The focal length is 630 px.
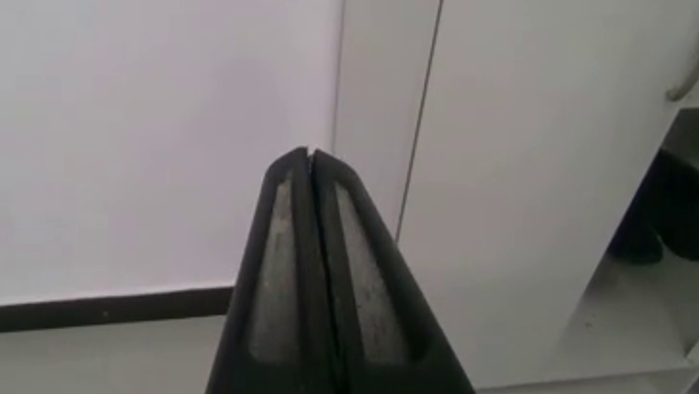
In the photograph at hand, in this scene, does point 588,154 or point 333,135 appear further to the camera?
point 333,135

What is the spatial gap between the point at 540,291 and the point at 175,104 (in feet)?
1.46

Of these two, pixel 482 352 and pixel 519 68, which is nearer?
pixel 519 68

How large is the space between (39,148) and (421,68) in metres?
0.48

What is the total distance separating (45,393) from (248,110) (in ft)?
1.62

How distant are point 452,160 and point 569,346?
44.6cm

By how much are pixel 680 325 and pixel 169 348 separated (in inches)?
26.88

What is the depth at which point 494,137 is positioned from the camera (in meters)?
0.52

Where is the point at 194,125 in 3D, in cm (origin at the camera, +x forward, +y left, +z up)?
(72.5, 18.7, 8.5)

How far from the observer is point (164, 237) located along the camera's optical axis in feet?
2.71

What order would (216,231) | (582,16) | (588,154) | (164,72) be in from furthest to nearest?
(216,231) > (164,72) > (588,154) > (582,16)

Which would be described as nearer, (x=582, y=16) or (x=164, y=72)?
(x=582, y=16)

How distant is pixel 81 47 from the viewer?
2.068 feet

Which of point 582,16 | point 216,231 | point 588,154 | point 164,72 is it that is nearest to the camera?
point 582,16

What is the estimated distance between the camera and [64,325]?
0.88 m

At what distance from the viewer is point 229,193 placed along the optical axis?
0.80 metres

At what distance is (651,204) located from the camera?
2.473ft

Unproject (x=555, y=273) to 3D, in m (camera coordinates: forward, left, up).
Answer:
(0.660, -0.202, -0.077)

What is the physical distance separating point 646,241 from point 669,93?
0.25 meters

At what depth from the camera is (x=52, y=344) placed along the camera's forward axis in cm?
86.5

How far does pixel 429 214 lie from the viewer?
55.7cm

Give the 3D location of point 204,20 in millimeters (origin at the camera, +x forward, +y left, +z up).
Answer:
(648, 157, 188)

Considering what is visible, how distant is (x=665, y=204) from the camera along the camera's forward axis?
29.43 inches
